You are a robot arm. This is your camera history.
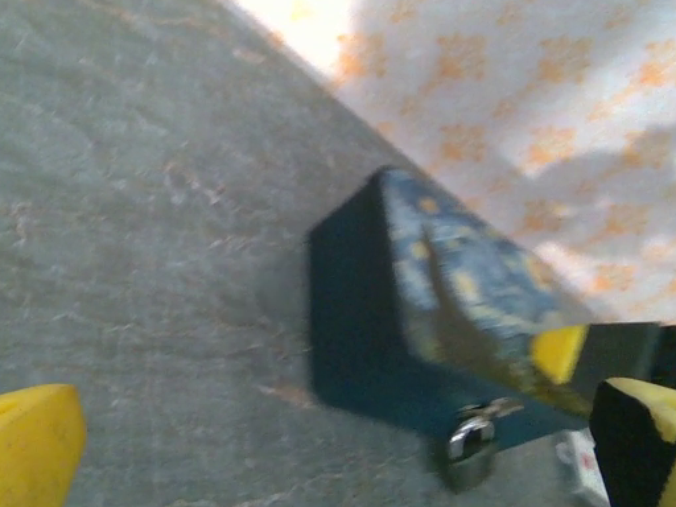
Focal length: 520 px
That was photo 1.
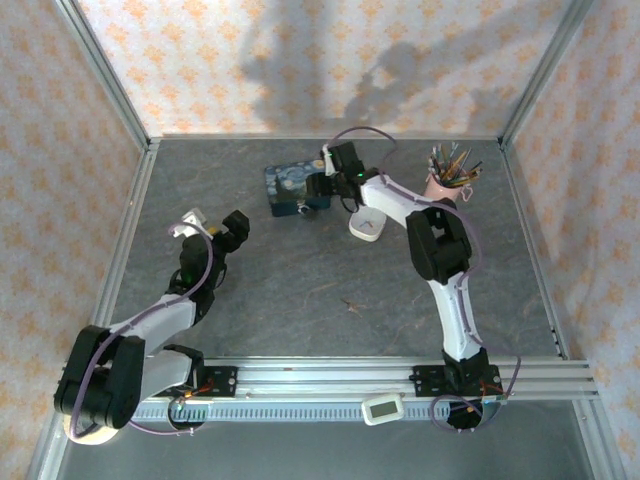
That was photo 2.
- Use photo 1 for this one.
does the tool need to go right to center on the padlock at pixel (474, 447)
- yes
